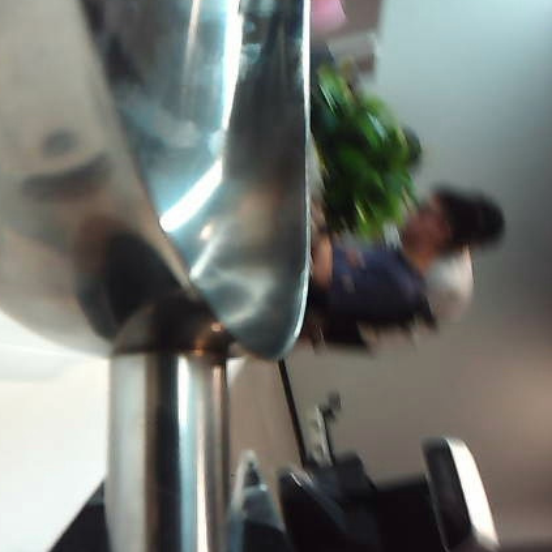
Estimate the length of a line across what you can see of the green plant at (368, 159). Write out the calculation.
Physical size ≈ 22.1 cm
Edge pixels: (359, 93), (380, 234)
Size in pixels = √((380 − 359)² + (234 − 93)²) = 143 px
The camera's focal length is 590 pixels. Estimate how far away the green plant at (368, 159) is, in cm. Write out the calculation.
Distance from the camera = focal length × physical size / size in pixels = 590 × 22.1 / 143 = 91.2 cm
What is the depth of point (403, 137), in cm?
90.0
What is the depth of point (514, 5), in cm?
318.8
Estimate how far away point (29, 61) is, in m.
0.07
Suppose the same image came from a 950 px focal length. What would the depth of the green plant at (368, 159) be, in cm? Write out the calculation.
Distance from the camera = focal length × physical size / size in pixels = 950 × 22.1 / 143 = 146.8 cm
